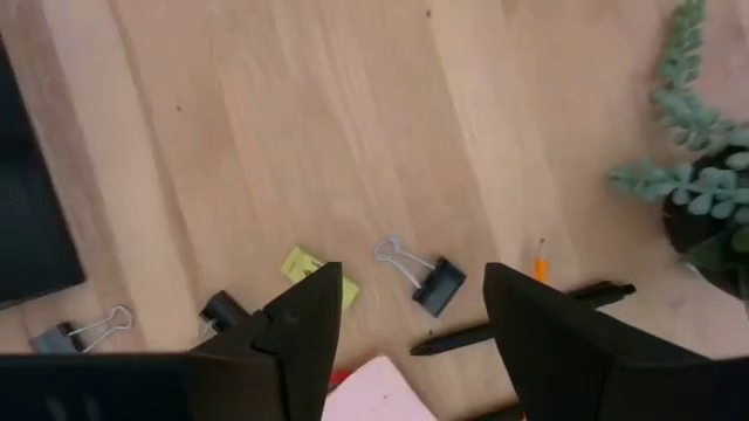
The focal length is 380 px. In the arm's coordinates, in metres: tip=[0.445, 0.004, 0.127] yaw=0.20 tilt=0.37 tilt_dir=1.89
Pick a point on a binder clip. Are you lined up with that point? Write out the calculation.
Binder clip: at (435, 291)
Spot straight below the gripper: (403, 245)
Error right in the image ≈ 0.019 m
Error up in the image ≈ -0.027 m
Image right, in the arm's axes = (cos(yaw), sin(yaw)) = (cos(0.20), sin(0.20)) = (0.980, 0.199)
Image up, in the arm's axes = (-sin(yaw), cos(yaw)) = (-0.199, 0.980)
Move = error right × image right + error up × image up = 0.019 × (0.980, 0.199) + (-0.027) × (-0.199, 0.980) = (0.024, -0.023) m
New position = tip + move = (0.445, 0.004) + (0.024, -0.023) = (0.469, -0.019) m
Distance to move = √(0.024² + (-0.023)²) = 0.033 m
Lined up (within 0.02 m)? 0.033 ≥ 0.02, so no
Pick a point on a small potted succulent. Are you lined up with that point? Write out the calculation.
Small potted succulent: at (700, 187)
Spot straight below the gripper: (403, 245)
Error right in the image ≈ 0.143 m
Error up in the image ≈ 0.032 m
Image right, in the arm's axes = (cos(yaw), sin(yaw)) = (cos(0.20), sin(0.20)) = (0.980, 0.199)
Image up, in the arm's axes = (-sin(yaw), cos(yaw)) = (-0.199, 0.980)
Move = error right × image right + error up × image up = 0.143 × (0.980, 0.199) + 0.032 × (-0.199, 0.980) = (0.134, 0.060) m
New position = tip + move = (0.445, 0.004) + (0.134, 0.060) = (0.579, 0.064) m
Distance to move = √(0.134² + 0.060²) = 0.147 m
Lined up (within 0.02 m)? 0.147 ≥ 0.02, so no
